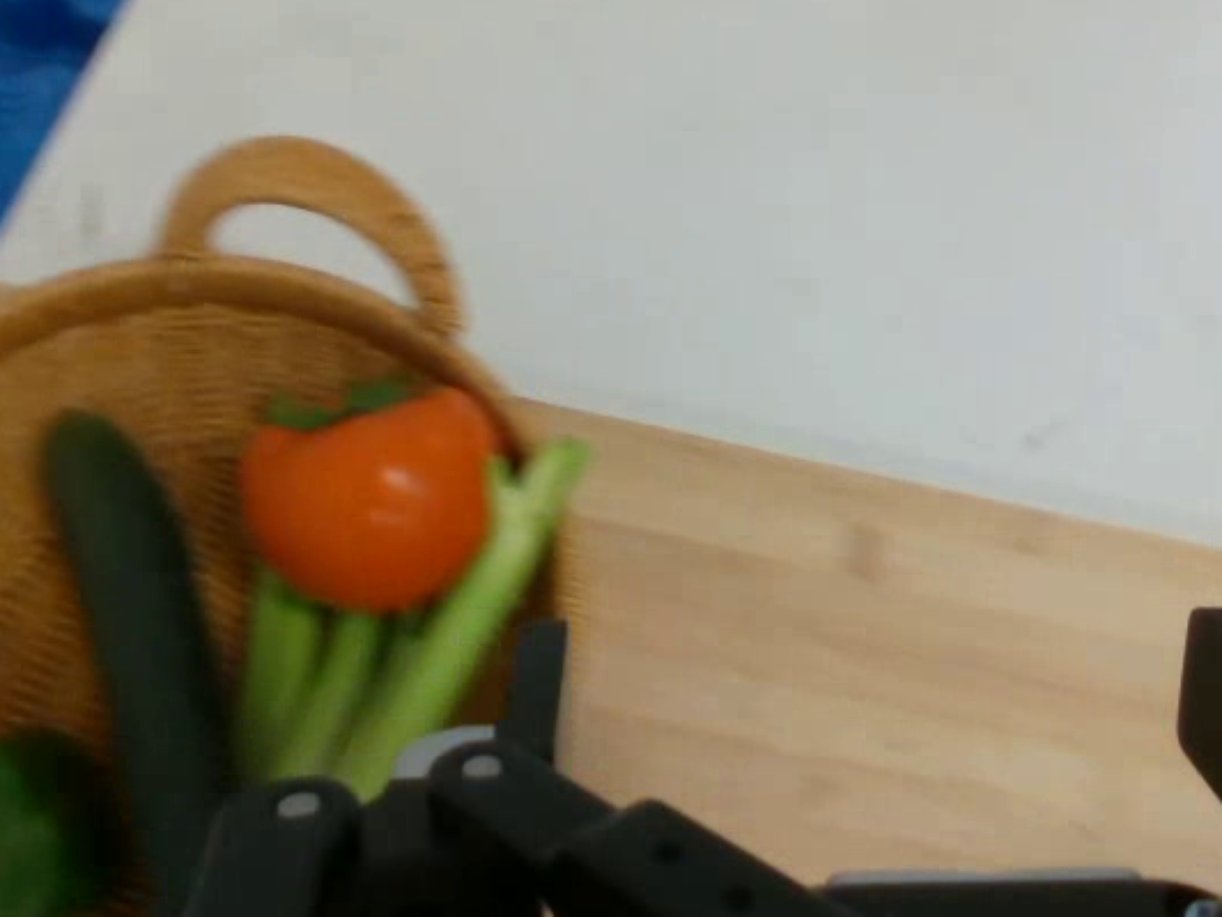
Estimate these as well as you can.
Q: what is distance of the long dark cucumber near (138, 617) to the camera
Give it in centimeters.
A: about 45.7 centimeters
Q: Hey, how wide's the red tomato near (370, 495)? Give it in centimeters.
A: about 8.0 centimeters
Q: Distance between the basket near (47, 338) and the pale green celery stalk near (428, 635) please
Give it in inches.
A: about 6.9 inches
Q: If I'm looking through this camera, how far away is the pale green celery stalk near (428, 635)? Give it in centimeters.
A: about 46.7 centimeters
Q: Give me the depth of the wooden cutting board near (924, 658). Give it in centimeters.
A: about 53.4 centimeters
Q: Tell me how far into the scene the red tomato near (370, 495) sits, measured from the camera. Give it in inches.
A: about 17.3 inches
